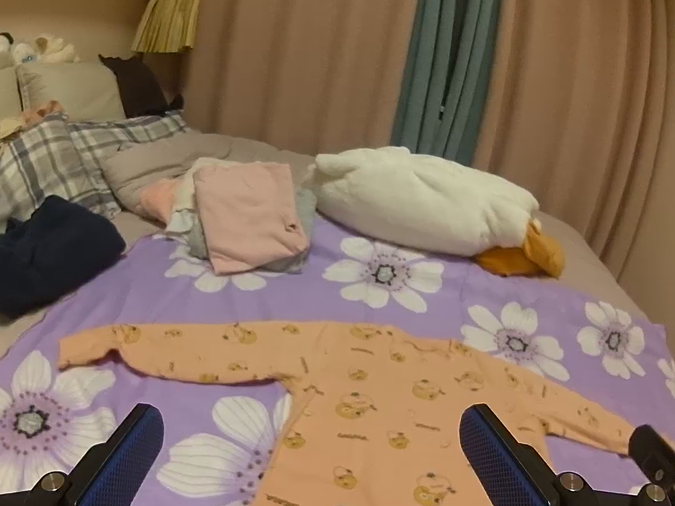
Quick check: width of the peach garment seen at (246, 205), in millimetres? About 188 mm across.
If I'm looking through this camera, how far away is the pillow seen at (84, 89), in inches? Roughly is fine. 33 in or so.
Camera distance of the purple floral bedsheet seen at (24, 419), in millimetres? 278 mm from the camera.
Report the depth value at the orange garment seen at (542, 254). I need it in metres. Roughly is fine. The depth is 0.65 m.
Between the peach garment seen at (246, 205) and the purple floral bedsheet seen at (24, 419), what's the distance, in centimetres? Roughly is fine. It comes to 53 cm.
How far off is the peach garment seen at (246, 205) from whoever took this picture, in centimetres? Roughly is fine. It's roughly 66 cm from the lens.
